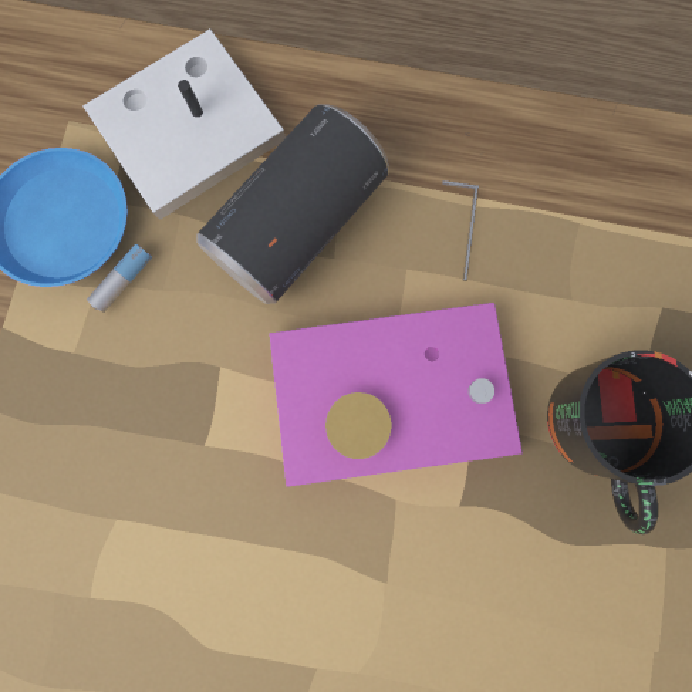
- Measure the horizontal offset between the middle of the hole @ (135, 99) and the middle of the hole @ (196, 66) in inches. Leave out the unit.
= 2
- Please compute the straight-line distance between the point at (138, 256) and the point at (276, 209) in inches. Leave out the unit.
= 4
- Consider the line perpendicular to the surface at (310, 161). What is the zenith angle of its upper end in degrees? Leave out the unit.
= 1
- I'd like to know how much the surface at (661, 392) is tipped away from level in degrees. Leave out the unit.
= 89
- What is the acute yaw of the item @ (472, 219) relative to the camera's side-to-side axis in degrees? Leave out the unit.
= 81
